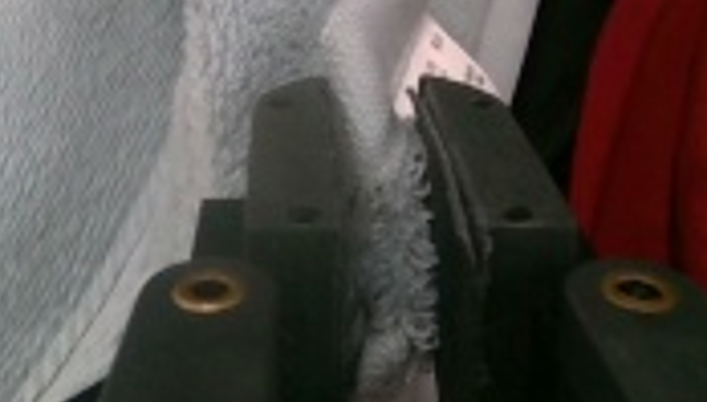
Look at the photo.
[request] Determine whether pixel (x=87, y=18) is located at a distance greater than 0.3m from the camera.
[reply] No.
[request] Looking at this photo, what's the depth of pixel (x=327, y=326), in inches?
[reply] That's 3.3in.
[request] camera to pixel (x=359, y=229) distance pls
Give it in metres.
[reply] I'd estimate 0.108m.
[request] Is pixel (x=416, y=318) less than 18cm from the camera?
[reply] Yes.
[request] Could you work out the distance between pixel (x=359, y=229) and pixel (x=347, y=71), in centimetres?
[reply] About 2.6cm apart.
